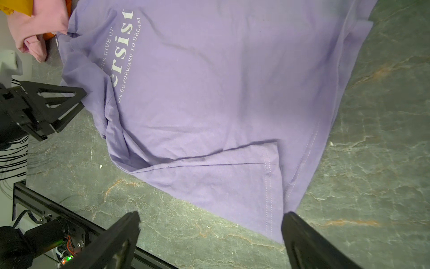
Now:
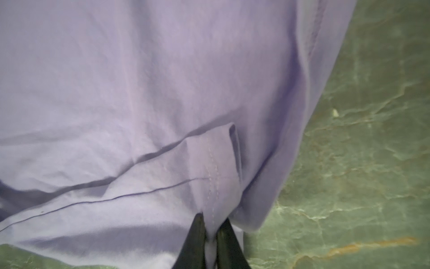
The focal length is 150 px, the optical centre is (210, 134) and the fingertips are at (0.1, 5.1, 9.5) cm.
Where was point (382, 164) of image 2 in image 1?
[356, 173]
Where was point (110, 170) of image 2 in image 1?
[207, 152]
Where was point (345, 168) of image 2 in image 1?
[336, 172]
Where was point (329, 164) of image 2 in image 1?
[327, 169]
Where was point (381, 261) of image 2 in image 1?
[358, 234]
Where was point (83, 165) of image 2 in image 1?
[194, 146]
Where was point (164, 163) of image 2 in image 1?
[239, 153]
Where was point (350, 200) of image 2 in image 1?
[339, 191]
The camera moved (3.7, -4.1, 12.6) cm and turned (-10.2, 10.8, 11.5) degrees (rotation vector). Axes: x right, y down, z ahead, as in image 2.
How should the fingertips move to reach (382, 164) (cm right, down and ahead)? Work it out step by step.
Match in image 1: (356, 173)
Lens distortion: small
Without the rotation = (356, 173) rotated by (10.2, -10.8, -11.5) degrees = (309, 120)
Parallax in x = 309 - 382 = -73 px
Pixels from centre = 309 - 210 = 99 px
Depth = (focal length * move right - pixels from centre * move ahead) / parallax = (150 * 3.7 - 99 * 12.6) / (-73) = (555 - 1247.4) / (-73) = -692.4 / (-73) = 9.5 cm
Right of the camera = (x - centre x) * depth / focal length = (382 - 210) * 9.5 / 150 = 10.9 cm
Down from the camera = (y - centre y) * depth / focal length = (164 - 134) * 9.5 / 150 = 1.9 cm
From the fingertips = (right, down, depth) - fingertips = (10.9, 1.9, 9.5) - (0.1, 5.1, 9.5) = (10.8, -3.2, 0.0) cm
Is that point where the fingertips would close? no
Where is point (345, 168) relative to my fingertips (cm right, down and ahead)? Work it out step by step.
Match in image 1: (336, 172)
Lens distortion: small
Without the rotation = (336, 172) rotated by (10.2, -10.8, -11.5) degrees = (294, 122)
Parallax in x = 294 - 345 = -51 px
Pixels from centre = 294 - 210 = 84 px
Depth = (focal length * move right - pixels from centre * move ahead) / parallax = (150 * 3.7 - 84 * 12.6) / (-51) = (555 - 1058.4) / (-51) = -503.4 / (-51) = 9.9 cm
Right of the camera = (x - centre x) * depth / focal length = (345 - 210) * 9.9 / 150 = 8.9 cm
Down from the camera = (y - centre y) * depth / focal length = (168 - 134) * 9.9 / 150 = 2.2 cm
From the fingertips = (right, down, depth) - fingertips = (8.9, 2.2, 9.9) - (0.1, 5.1, 9.5) = (8.8, -2.9, 0.4) cm
Is that point where the fingertips would close? no
